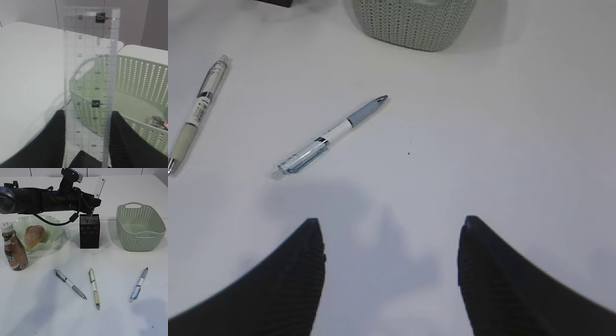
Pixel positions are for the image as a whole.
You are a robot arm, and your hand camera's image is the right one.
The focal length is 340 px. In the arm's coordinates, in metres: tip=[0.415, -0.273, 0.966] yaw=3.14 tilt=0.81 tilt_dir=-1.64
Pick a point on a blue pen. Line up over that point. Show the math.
Blue pen: pixel (331, 136)
Spot straight below the gripper: (370, 267)
Gap right in the image ≈ -0.041 m
Gap up in the image ≈ 0.126 m
Image right, in the arm's axes = (cos(yaw), sin(yaw)) = (cos(3.14), sin(3.14)) = (-1.000, 0.002)
Image up, in the arm's axes = (-sin(yaw), cos(yaw)) = (-0.002, -1.000)
Move = gap right × image right + gap up × image up = -0.041 × (-1.000, 0.002) + 0.126 × (-0.002, -1.000) = (0.041, -0.126) m
Goal = tip + move = (0.415, -0.273) + (0.041, -0.126) = (0.456, -0.399) m
Distance to move = √(0.041² + (-0.126)²) = 0.133 m
Already lined up (within 0.02 m)? 0.133 ≥ 0.02, so no
